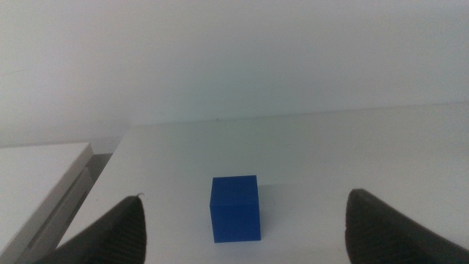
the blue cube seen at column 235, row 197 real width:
1.9 in
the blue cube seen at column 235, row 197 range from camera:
13.6 in
